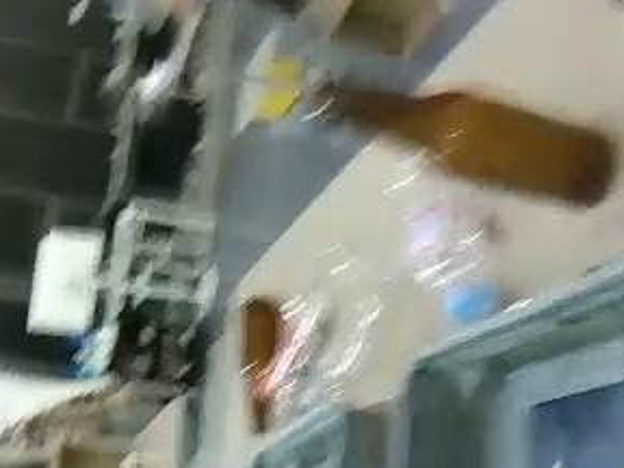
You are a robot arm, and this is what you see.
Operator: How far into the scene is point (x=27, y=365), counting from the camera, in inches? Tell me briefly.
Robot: The depth of point (x=27, y=365) is 222.3 in.
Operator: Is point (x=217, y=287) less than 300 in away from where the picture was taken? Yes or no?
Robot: Yes
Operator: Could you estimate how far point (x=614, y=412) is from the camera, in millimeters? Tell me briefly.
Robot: The z-distance from the camera to point (x=614, y=412) is 417 mm.
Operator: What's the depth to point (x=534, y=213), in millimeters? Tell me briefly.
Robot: Point (x=534, y=213) lies at roughly 552 mm from the camera.
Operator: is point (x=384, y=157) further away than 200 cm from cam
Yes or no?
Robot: No
